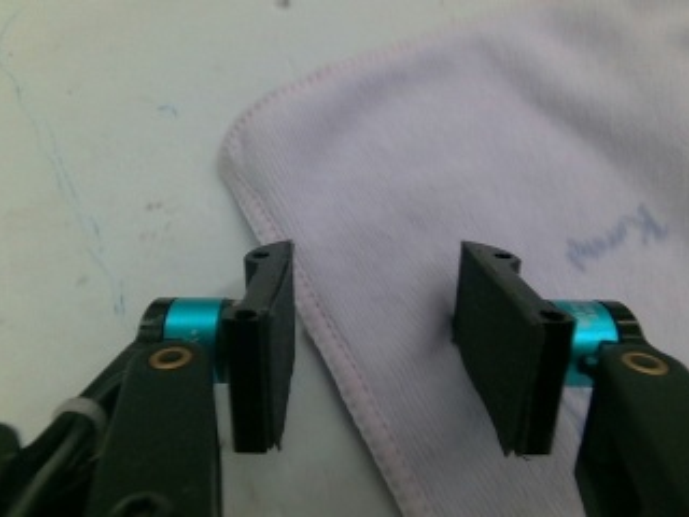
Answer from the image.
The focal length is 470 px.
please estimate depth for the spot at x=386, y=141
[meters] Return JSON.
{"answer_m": 0.134}
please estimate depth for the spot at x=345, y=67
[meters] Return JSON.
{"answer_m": 0.142}
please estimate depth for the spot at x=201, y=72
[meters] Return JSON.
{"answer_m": 0.151}
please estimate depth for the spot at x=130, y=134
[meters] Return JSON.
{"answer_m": 0.140}
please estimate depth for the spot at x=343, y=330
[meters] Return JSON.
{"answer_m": 0.107}
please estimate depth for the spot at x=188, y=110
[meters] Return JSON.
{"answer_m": 0.144}
